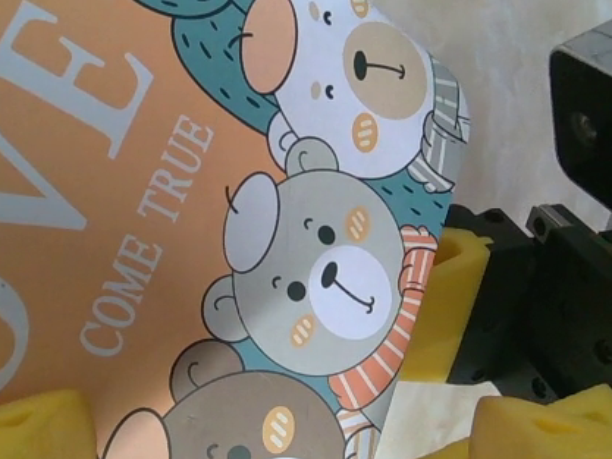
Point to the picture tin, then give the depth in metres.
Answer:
[37, 150], 0.098 metres

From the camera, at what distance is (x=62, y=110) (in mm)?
101

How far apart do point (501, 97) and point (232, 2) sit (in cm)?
18.7

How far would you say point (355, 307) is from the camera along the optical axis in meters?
0.135

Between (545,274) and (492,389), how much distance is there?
0.350 feet

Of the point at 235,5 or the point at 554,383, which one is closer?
the point at 235,5

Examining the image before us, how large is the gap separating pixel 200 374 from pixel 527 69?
24.1cm

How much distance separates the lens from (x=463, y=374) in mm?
201

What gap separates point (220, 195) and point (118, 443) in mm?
51

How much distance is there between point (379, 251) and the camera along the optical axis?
140 millimetres

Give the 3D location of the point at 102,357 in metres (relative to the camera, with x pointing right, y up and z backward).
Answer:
(-0.037, -0.023, -0.103)

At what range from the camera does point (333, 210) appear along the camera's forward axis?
13.4cm

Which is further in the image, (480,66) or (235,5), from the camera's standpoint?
(480,66)

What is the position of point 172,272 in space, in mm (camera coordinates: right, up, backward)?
(-26, -8, -111)

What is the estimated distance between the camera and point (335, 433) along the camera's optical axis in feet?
0.427

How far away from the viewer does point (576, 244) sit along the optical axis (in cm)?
16.7

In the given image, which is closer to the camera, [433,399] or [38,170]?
[38,170]

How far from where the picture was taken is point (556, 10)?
30.3 centimetres
